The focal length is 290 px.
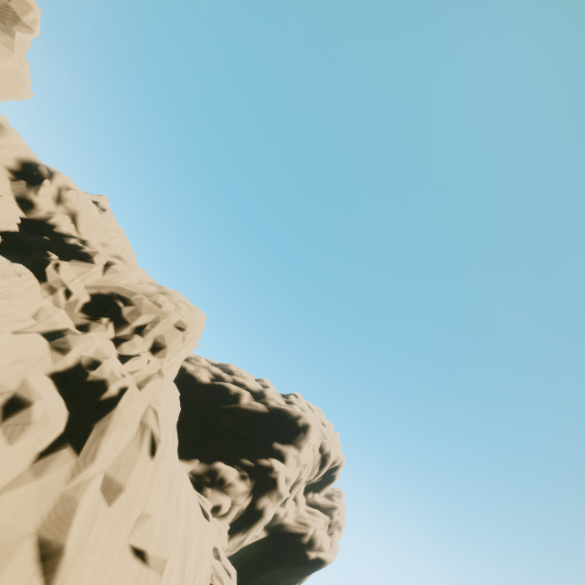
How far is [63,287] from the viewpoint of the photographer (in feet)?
52.5

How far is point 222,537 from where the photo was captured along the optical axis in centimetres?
1984

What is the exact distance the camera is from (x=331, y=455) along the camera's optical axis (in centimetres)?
3559

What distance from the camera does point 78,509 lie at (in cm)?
756

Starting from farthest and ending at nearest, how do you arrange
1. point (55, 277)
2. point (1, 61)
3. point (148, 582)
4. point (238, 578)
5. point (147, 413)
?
point (238, 578)
point (1, 61)
point (55, 277)
point (147, 413)
point (148, 582)

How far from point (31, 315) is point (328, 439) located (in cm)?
3303

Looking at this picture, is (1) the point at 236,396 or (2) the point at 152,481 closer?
(2) the point at 152,481

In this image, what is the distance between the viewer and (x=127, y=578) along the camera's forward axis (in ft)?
26.7

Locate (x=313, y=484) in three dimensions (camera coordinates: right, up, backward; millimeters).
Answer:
(2584, -24175, -36750)

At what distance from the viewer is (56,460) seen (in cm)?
824

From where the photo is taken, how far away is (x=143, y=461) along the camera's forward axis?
9.98m

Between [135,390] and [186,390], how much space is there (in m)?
17.2

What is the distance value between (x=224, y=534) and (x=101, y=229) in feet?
86.6

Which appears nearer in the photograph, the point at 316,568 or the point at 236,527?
the point at 236,527

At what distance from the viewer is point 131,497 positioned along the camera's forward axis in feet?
29.0

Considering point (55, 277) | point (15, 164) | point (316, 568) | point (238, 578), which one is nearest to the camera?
point (55, 277)

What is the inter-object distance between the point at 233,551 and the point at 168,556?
21108 mm

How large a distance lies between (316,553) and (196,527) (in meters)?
26.8

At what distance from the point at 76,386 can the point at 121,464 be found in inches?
145

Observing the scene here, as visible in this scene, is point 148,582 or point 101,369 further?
point 101,369

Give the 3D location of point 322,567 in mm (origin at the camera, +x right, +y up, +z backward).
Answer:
(3329, -30784, -32781)

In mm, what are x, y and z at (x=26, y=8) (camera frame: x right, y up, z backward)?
(-14908, 15934, -16422)

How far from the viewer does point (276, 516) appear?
96.5 feet
